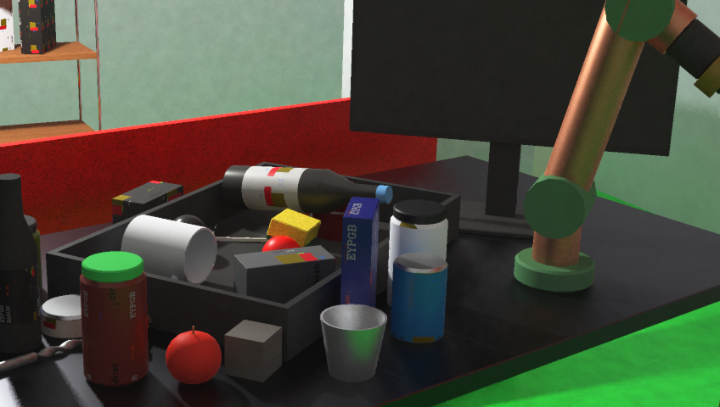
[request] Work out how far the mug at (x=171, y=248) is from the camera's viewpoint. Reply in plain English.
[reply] Roughly 1.66 m.
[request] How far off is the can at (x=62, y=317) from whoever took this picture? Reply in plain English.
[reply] Maybe 1.50 m.
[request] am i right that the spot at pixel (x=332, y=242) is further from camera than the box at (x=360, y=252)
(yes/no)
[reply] yes
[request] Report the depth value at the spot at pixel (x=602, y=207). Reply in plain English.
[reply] About 2.18 m.
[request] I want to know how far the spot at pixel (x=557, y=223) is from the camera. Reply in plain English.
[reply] 1.71 m from the camera.
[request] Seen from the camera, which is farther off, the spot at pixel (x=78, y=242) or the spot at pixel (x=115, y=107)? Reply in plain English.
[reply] The spot at pixel (x=115, y=107) is deeper.
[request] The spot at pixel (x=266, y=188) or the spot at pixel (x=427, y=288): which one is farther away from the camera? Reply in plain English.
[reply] The spot at pixel (x=266, y=188) is the farther one.
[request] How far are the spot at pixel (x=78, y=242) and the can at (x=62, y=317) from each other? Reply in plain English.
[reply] Straight line: 0.19 m.
